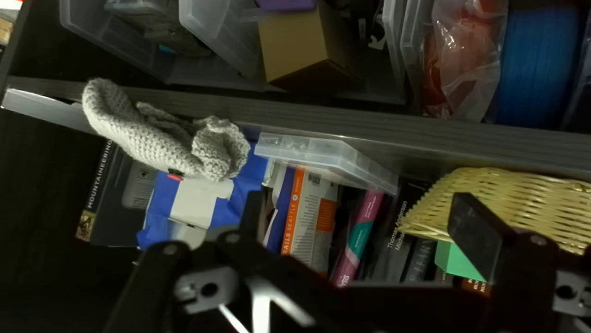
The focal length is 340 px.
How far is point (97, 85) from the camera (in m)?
0.358
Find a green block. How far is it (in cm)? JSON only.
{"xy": [452, 262], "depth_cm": 27.5}
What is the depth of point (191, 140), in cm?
36.7
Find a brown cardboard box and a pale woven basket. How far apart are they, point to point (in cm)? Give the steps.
Brown cardboard box: at (306, 40), depth ≈ 46.1 cm
Pale woven basket: at (540, 204), depth ≈ 22.2 cm
Gap in the image plane ≈ 24.5 cm
Depth gap = 46.1 - 22.2 = 23.9 cm
Straight-line distance = √(gap in the image plane² + depth gap²) = √(24.5² + 23.9²) = 34.2 cm
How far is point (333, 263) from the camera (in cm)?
49.5
